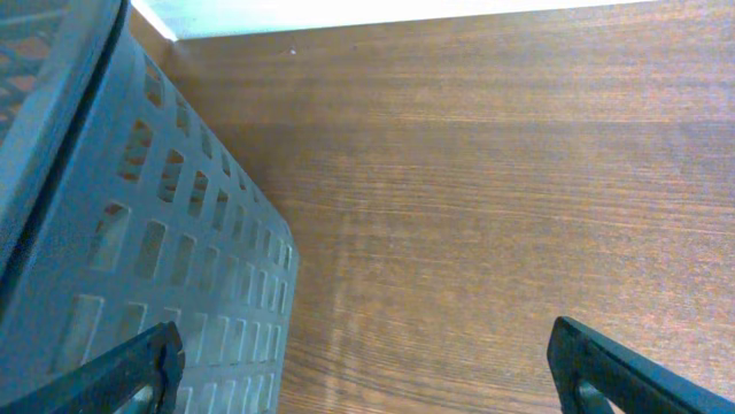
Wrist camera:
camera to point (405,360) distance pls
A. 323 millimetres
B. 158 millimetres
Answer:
A
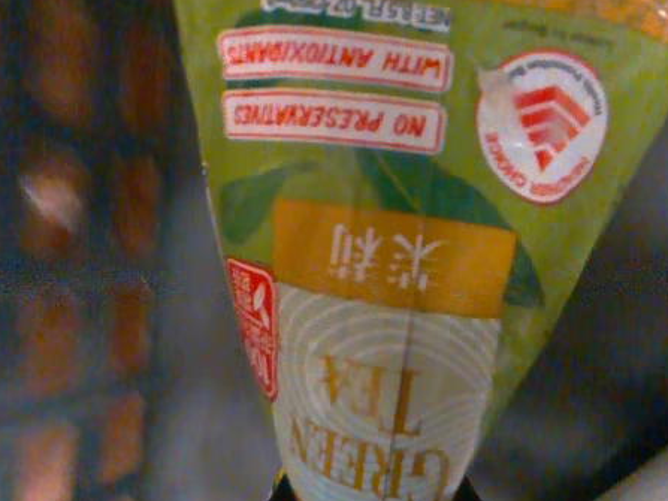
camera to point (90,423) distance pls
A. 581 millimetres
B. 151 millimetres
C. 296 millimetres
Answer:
B
